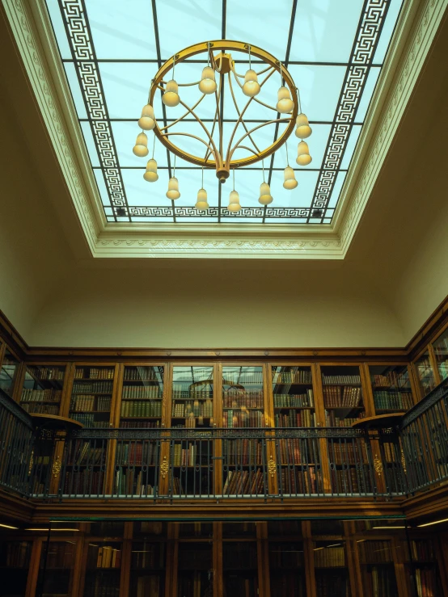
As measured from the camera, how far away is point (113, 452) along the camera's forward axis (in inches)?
272

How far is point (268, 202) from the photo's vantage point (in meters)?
4.76

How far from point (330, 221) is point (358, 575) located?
4.65 meters

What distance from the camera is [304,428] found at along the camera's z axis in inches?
242

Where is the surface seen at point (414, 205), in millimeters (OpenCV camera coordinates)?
(2291, -1119, 6090)

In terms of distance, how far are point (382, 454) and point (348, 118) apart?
3807 millimetres

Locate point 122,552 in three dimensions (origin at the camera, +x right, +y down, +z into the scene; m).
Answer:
(-0.99, 2.48, 4.92)

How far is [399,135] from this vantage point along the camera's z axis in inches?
205

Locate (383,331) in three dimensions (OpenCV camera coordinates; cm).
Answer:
(251, 52, 794)

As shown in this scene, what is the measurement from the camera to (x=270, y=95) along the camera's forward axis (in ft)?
18.5

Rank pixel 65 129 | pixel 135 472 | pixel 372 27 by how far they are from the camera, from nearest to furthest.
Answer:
pixel 372 27, pixel 65 129, pixel 135 472

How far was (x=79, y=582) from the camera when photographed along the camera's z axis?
4781mm

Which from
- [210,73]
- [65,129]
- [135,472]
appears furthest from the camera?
[135,472]

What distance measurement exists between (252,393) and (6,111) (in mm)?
4839

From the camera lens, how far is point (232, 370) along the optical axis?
7.64m

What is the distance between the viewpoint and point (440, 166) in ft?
17.8

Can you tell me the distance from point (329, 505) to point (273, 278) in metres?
3.57

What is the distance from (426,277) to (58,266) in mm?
5235

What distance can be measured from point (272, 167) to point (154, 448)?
4061mm

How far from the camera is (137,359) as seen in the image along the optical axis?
7.72m

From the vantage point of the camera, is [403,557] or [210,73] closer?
[210,73]

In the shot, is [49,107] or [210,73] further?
[49,107]

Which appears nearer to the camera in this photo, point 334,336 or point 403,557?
point 403,557
